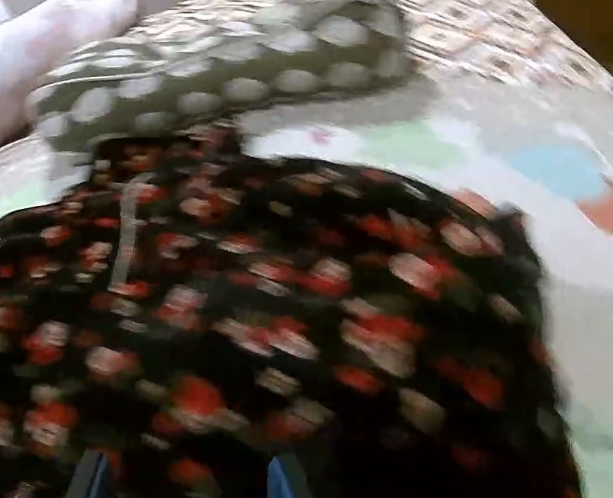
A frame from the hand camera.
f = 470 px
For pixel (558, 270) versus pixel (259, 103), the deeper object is pixel (259, 103).
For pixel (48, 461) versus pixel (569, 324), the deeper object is pixel (569, 324).
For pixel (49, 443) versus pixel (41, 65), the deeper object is pixel (41, 65).
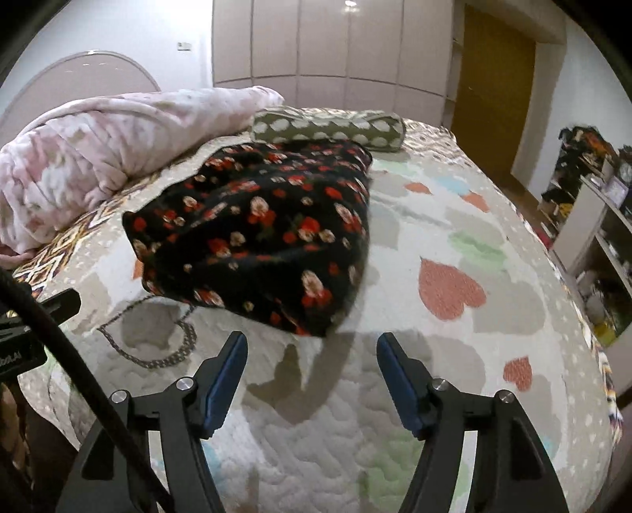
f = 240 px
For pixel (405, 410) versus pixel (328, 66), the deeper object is pixel (328, 66).
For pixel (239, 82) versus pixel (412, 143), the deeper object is pixel (239, 82).
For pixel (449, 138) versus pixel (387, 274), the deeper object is pixel (449, 138).
